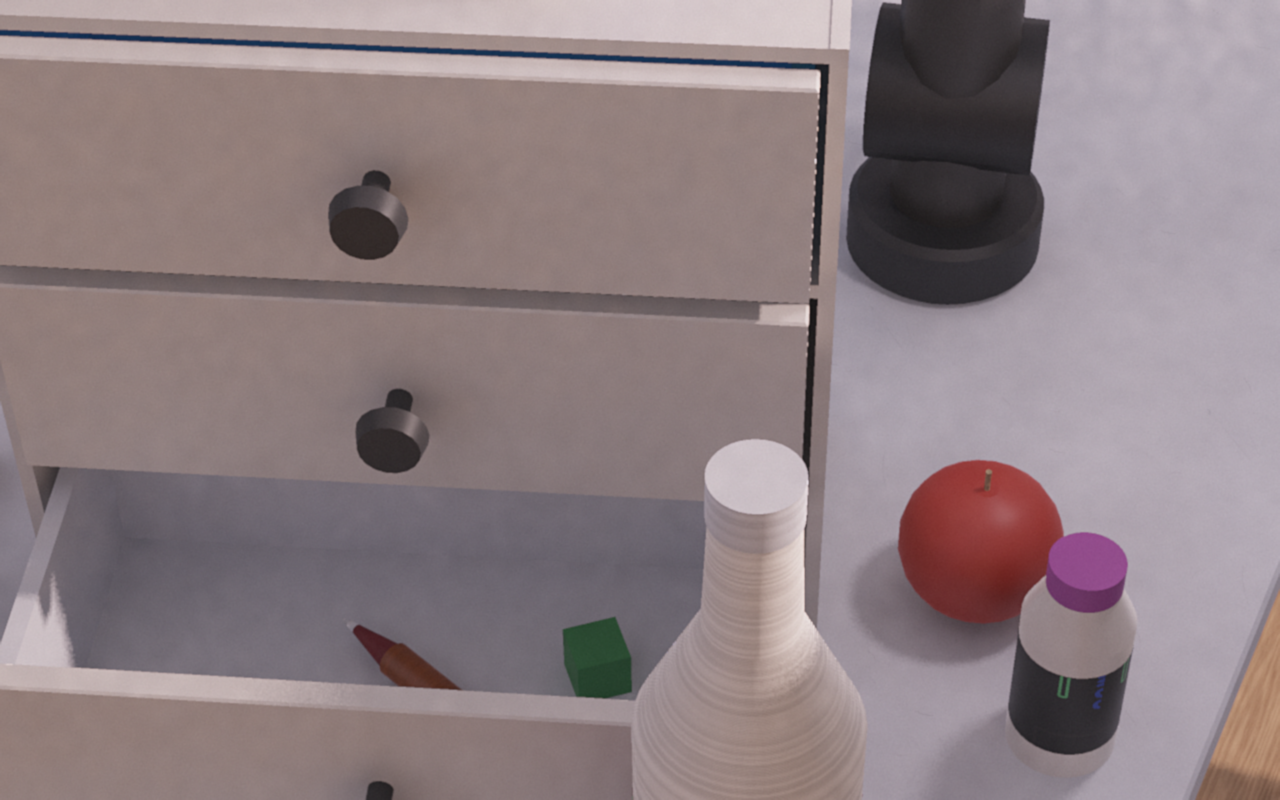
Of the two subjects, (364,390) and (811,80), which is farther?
(364,390)

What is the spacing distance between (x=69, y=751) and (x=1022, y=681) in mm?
370

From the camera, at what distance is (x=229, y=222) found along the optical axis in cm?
92.3

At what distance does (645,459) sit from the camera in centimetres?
99.0

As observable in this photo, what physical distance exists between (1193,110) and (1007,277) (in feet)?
0.60

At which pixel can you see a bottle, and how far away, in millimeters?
[1072,659], 998 millimeters

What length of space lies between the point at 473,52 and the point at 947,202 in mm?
290

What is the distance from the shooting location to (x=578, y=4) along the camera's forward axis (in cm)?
88.2

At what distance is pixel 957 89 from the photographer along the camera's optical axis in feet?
3.85

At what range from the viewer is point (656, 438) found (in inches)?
38.65

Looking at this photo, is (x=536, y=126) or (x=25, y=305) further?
(x=25, y=305)

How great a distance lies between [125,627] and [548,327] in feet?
0.88

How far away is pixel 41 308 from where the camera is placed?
961mm

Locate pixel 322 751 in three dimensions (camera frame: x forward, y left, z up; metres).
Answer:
(0.966, 0.118, -0.131)

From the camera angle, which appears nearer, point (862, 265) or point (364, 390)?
point (364, 390)

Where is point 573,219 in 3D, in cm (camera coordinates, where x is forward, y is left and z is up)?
(90.8, 2.3, 6.3)

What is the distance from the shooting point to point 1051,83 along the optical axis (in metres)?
1.37

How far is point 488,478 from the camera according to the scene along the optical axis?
1.00m
